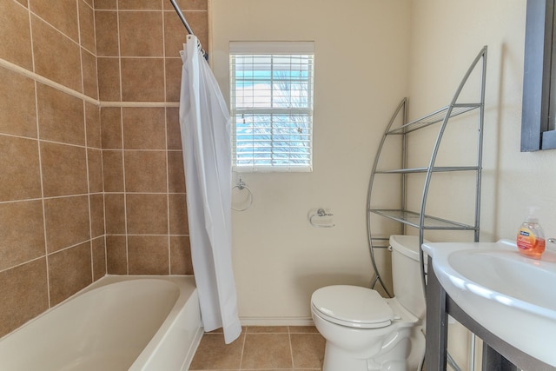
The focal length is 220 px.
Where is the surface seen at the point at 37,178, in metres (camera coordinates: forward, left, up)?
(1.09, 1.19, 0.03)

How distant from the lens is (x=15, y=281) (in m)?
0.99

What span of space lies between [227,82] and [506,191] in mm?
1619

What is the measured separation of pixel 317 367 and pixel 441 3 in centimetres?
218

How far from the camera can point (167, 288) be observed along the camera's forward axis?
1.44 m

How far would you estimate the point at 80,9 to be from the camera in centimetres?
136

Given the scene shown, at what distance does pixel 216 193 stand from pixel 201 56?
781 mm

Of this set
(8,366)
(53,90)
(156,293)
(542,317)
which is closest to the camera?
(542,317)

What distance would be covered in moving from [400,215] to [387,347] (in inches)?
29.0

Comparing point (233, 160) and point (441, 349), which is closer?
point (441, 349)

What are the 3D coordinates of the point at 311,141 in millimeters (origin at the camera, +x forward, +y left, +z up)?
(1575, -240, 318)

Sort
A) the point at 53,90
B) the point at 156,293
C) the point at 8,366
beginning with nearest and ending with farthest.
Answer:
the point at 8,366, the point at 53,90, the point at 156,293

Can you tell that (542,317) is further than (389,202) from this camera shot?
No

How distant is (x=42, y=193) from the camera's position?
3.64 feet

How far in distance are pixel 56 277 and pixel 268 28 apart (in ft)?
6.42

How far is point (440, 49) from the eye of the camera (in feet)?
4.07

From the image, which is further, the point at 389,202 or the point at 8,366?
the point at 389,202

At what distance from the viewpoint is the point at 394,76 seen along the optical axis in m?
1.53

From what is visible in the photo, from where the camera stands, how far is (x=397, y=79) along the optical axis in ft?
5.02

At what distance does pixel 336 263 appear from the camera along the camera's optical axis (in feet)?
5.25

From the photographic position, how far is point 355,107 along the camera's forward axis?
1.54m

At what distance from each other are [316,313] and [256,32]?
1791 mm

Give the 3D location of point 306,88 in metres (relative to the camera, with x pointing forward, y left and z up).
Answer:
(1.56, -0.20, 0.69)
